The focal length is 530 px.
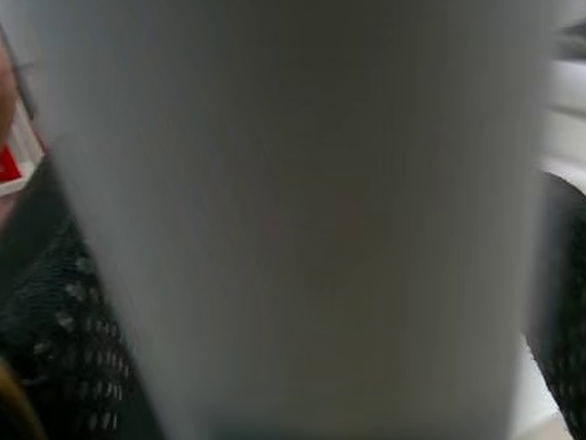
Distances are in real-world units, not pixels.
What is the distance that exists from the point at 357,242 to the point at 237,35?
0.022 meters

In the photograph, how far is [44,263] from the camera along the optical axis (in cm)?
6.6

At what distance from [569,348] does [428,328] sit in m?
0.025

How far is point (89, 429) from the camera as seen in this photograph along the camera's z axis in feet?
0.210

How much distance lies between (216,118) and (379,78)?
0.55 inches

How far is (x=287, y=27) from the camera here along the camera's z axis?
0.130 ft

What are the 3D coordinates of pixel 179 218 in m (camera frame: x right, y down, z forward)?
(-0.011, 0.000, 0.051)

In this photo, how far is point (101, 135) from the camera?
0.163 ft

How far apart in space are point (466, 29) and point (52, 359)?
5.4 centimetres

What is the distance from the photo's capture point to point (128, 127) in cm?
4.8

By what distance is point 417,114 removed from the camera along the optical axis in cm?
4.4

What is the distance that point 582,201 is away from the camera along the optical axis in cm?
7.5

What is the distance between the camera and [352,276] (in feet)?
0.170

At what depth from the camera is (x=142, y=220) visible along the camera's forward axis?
5.4 centimetres

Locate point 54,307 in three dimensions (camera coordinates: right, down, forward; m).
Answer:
(-0.027, 0.010, 0.060)

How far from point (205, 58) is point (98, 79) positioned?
0.011m

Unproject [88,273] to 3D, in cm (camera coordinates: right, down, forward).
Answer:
(-2.5, 0.7, 6.5)

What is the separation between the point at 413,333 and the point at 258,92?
0.030m
